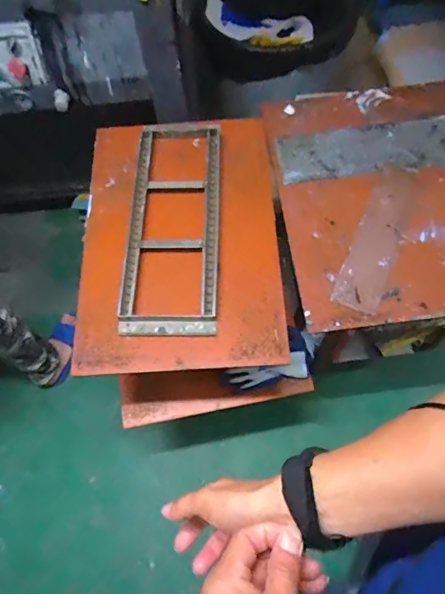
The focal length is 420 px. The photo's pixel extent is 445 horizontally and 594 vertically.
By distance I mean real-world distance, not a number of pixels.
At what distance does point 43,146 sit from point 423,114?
94.5 cm

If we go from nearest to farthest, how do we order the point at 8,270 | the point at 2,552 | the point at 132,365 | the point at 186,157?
the point at 132,365, the point at 186,157, the point at 2,552, the point at 8,270

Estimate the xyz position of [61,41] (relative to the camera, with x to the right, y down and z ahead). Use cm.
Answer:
(-35.8, -56.7, 93.3)

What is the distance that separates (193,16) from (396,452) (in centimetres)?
133.7

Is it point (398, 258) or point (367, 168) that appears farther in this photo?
point (367, 168)

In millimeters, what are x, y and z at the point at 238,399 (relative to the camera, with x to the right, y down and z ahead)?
(38, 250, 1027)

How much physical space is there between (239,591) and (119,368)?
23.25 inches

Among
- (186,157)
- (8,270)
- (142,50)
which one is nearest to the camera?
(142,50)

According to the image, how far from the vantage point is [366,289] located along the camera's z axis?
0.870m

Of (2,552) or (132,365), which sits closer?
(132,365)

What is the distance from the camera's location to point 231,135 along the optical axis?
1023 millimetres

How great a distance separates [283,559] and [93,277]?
731mm

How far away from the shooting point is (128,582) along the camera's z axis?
1174 mm

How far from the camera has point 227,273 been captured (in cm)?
89.2

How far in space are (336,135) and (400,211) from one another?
0.253 metres

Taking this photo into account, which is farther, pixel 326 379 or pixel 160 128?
pixel 326 379

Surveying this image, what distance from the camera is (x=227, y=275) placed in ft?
2.926

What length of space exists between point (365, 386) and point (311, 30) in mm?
1121

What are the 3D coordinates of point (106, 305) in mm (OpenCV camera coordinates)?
(-245, 18, 888)

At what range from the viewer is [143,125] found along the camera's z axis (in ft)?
3.467

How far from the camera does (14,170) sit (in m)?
1.067

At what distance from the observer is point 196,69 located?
1377 millimetres

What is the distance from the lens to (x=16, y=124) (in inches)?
38.79
